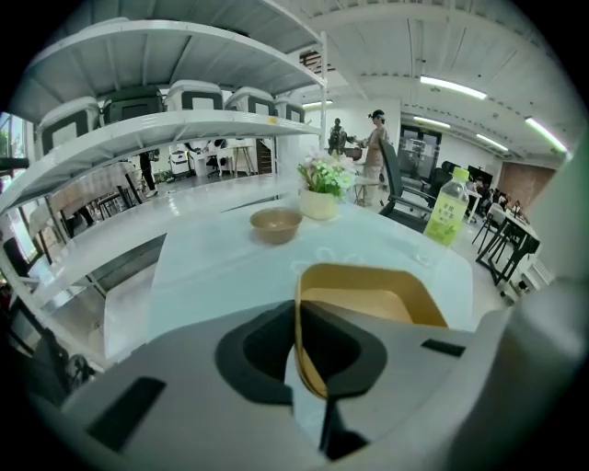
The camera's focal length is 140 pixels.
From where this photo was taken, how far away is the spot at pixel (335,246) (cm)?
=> 30
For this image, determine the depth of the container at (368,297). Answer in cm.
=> 14
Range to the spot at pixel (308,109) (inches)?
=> 148
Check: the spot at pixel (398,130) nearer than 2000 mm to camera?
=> no
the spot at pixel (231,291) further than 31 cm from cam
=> no
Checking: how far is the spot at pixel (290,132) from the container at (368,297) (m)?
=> 1.25
